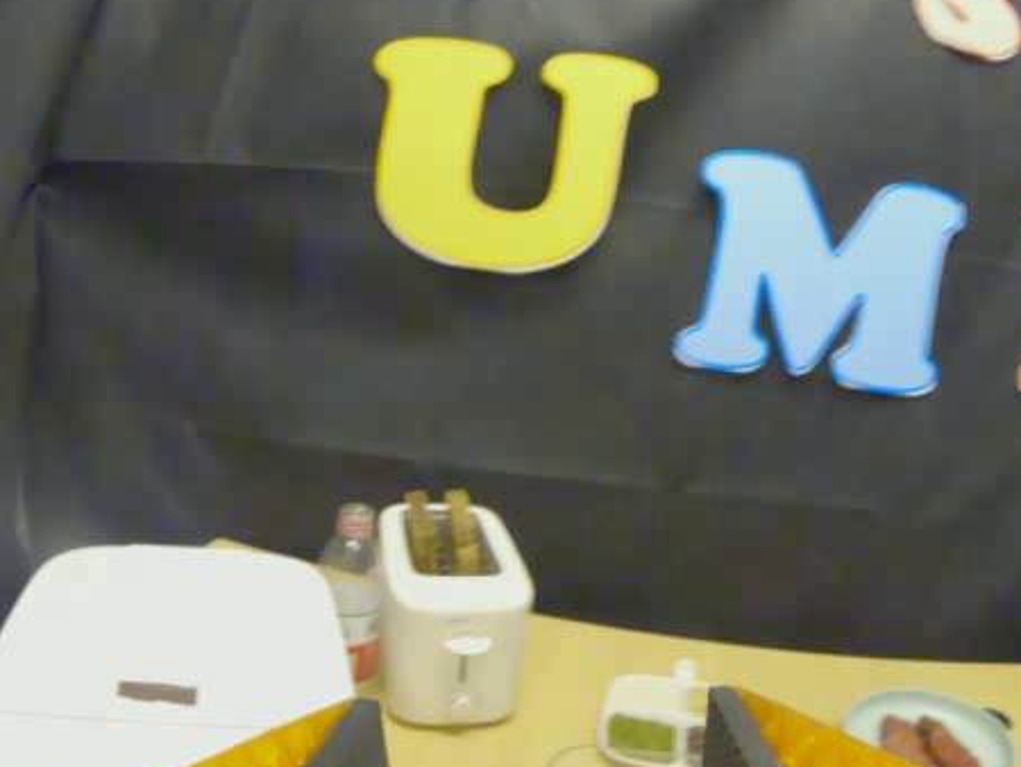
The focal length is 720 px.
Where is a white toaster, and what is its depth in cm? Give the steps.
Position in the image: (457, 618)
Edge pixels: (382, 614), (529, 614)
Size in the image = 529 - 382 = 147 px
Actual size ~ 14.5 cm
Depth = focal length * actual size / size in the image = 720 * 14.5 / 147 = 71.0 cm
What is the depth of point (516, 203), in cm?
94.7
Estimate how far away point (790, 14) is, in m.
0.852
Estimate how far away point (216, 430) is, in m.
1.010
